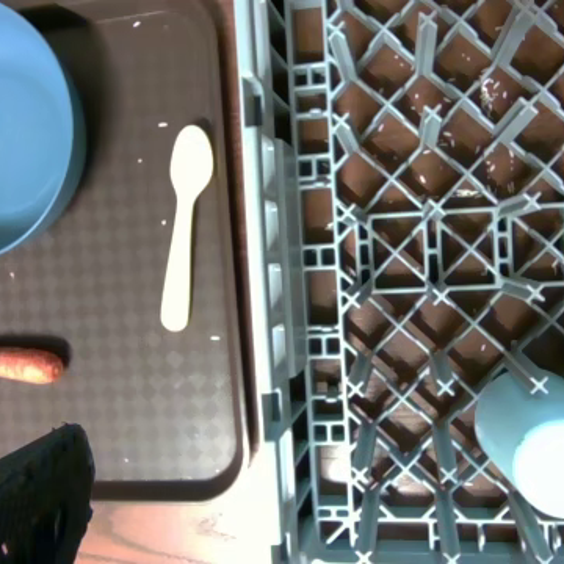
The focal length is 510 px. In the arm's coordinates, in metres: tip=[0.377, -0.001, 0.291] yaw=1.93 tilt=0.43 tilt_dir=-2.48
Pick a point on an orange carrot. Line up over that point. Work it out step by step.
Orange carrot: at (25, 365)
Going straight down, the gripper lands at: (385, 319)
Error right in the image ≈ -0.290 m
Error up in the image ≈ -0.045 m
Image right, in the arm's axes = (cos(yaw), sin(yaw)) = (cos(1.93), sin(1.93)) = (-0.352, 0.936)
Image up, in the arm's axes = (-sin(yaw), cos(yaw)) = (-0.936, -0.352)
Move = error right × image right + error up × image up = -0.290 × (-0.352, 0.936) + (-0.045) × (-0.936, -0.352) = (0.144, -0.256) m
Target = tip + move = (0.377, -0.001) + (0.144, -0.256) = (0.521, -0.257) m
Distance to move = √(0.144² + (-0.256)²) = 0.294 m
Lined up before the move (within 0.02 m)? 0.294 ≥ 0.02, so no
